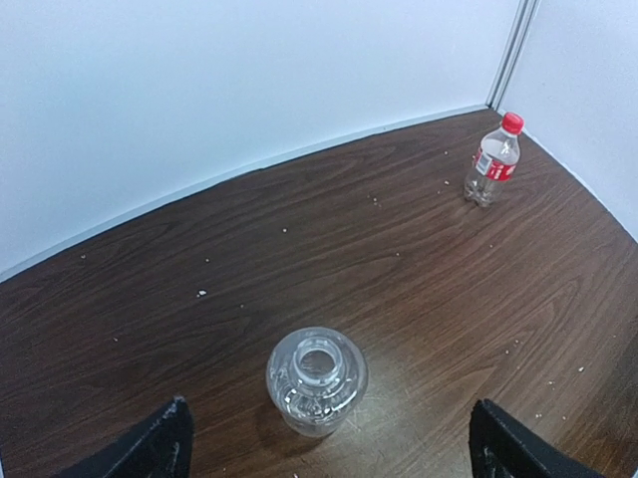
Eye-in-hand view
Between the plain open bottle at [316, 381] and the red-capped bottle at [492, 164], the one that comes first in depth is the plain open bottle.
Between the red-capped bottle at [492, 164] and the plain open bottle at [316, 381], the distance is 395 mm.
The plain open bottle at [316, 381] has a width of 66 mm.
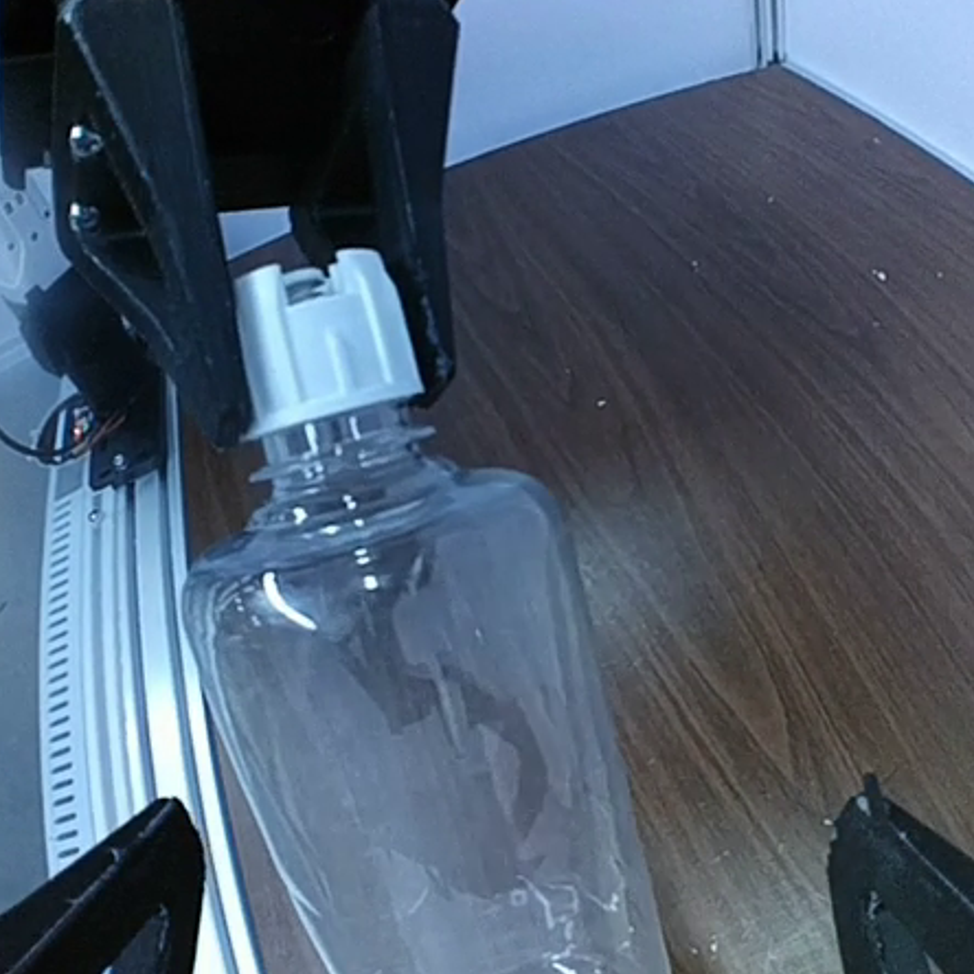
The white cap has a width of 25 mm.
